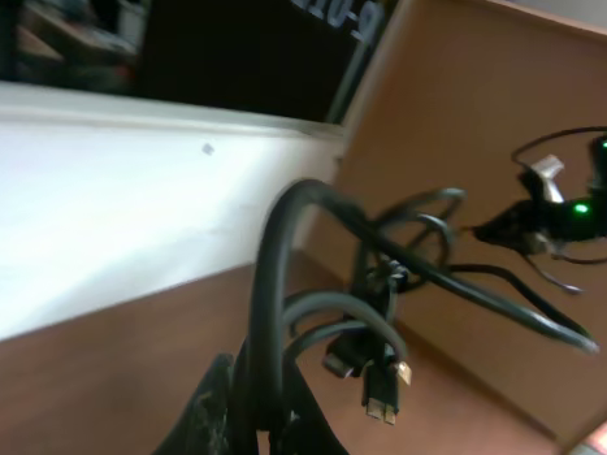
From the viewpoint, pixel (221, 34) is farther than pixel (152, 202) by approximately 240 mm.
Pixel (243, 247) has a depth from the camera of 1068 mm.
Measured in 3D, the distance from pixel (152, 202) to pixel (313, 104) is 544 mm.
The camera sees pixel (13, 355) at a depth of 598 mm.
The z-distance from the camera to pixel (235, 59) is 942 mm.
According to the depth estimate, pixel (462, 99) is 1064 mm from the camera.
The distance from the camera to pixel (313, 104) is 1091 mm.
